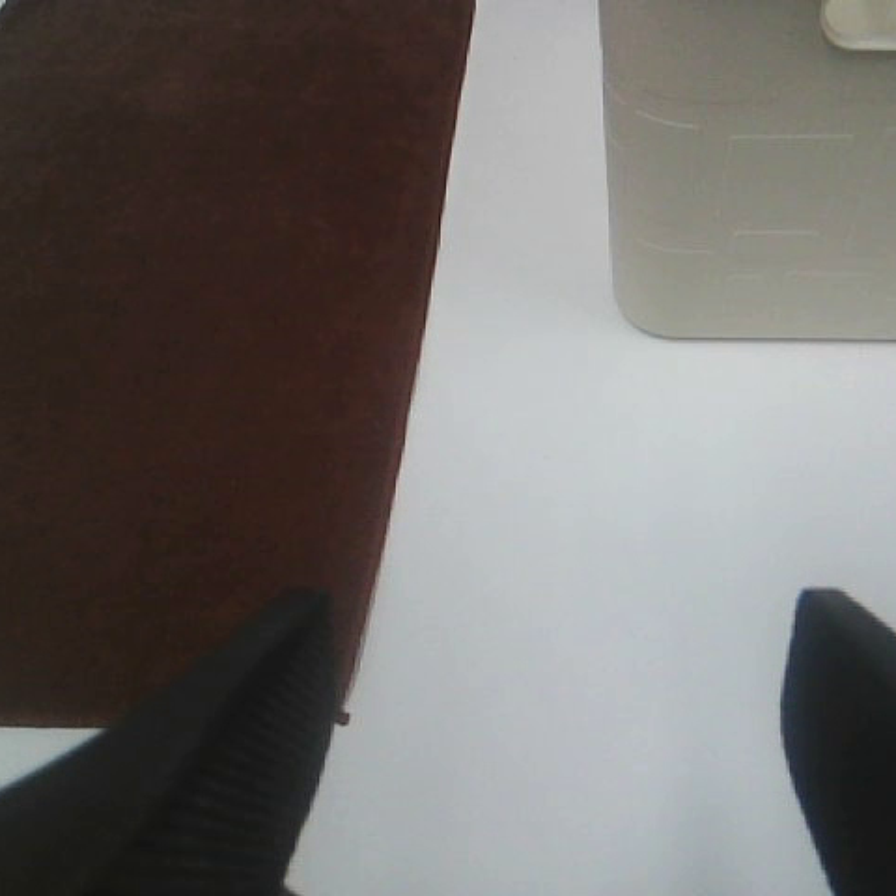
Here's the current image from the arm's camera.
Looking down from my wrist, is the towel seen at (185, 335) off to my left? yes
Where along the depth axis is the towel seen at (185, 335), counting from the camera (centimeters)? around 47.8 cm
